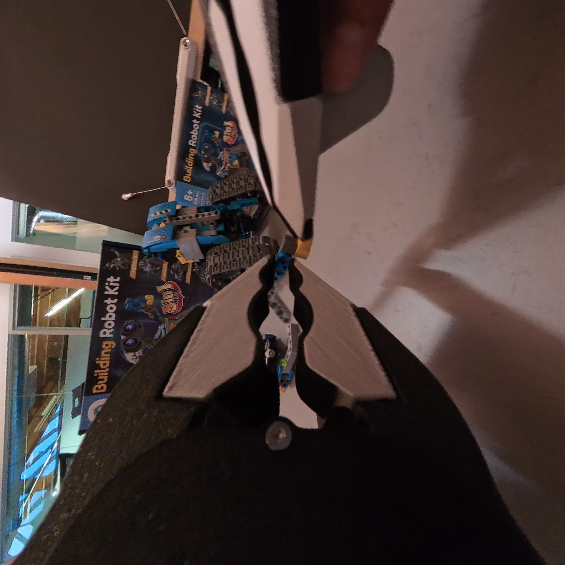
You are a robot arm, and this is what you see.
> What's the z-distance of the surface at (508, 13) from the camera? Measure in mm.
112 mm.
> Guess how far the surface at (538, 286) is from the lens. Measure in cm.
9 cm.
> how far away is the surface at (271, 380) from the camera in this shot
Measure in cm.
24 cm.
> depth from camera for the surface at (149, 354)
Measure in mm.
75 mm.
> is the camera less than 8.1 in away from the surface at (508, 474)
Yes.
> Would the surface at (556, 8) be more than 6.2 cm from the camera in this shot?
Yes.
